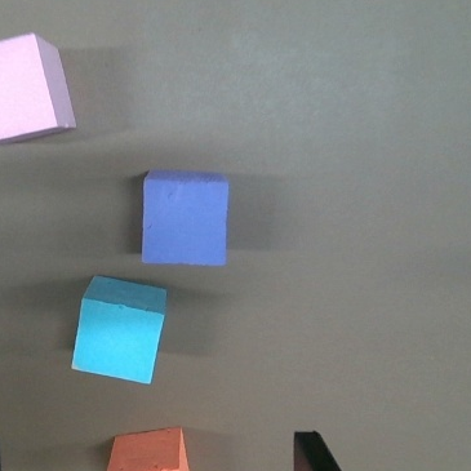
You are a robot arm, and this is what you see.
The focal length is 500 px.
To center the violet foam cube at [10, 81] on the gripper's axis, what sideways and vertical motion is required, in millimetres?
It's 97 millimetres to the left and 155 millimetres up in the gripper's frame.
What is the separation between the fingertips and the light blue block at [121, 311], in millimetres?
Approximately 203 millimetres.
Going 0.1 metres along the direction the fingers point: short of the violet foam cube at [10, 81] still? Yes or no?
Yes
